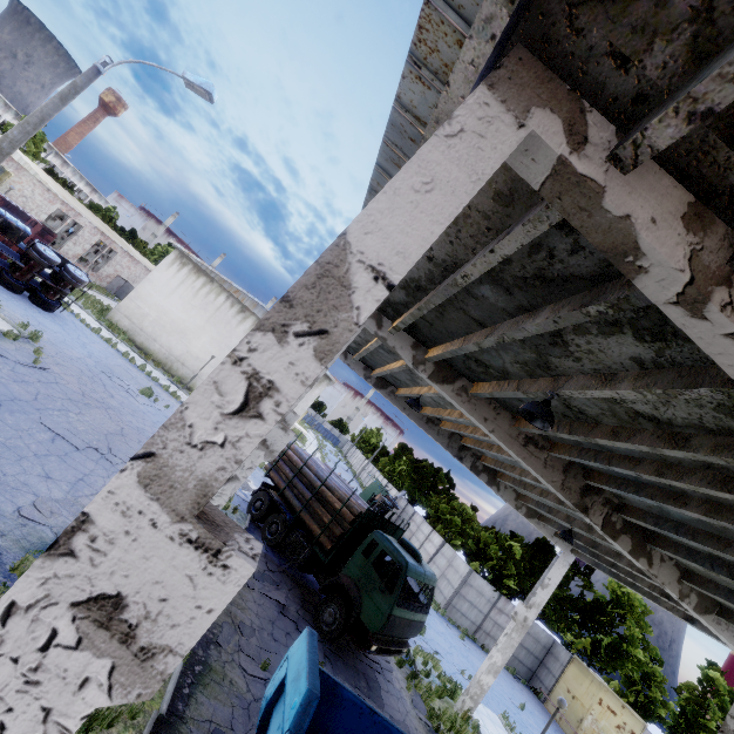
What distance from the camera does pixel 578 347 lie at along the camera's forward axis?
15.2 feet

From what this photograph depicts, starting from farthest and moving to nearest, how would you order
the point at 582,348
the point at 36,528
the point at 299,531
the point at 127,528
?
the point at 299,531 → the point at 36,528 → the point at 582,348 → the point at 127,528

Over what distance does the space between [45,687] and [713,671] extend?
49039mm

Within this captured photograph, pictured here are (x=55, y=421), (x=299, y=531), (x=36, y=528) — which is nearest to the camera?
(x=36, y=528)

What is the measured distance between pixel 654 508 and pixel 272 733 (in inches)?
312

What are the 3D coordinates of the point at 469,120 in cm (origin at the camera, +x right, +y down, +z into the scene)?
(57, -137, 208)

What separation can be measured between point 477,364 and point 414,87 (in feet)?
16.9

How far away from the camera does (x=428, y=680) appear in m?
15.4

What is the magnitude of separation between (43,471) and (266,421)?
1105cm

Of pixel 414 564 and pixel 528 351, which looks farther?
pixel 414 564

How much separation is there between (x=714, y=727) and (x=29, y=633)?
4731cm

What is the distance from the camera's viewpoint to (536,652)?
1095 inches

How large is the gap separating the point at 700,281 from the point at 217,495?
7.68 metres

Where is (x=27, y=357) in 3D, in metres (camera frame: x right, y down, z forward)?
(-12.80, -0.38, 14.19)

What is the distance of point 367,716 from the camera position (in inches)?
199

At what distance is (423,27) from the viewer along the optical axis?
2.53 metres

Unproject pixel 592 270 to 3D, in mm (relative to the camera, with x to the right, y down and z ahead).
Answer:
(2050, -879, 3402)

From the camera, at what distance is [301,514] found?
48.7 feet

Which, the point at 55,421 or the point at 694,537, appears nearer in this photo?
the point at 694,537

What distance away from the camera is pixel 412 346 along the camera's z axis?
8.17 metres

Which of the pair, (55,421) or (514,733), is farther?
(514,733)

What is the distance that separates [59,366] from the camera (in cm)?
1563

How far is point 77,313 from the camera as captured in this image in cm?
2401
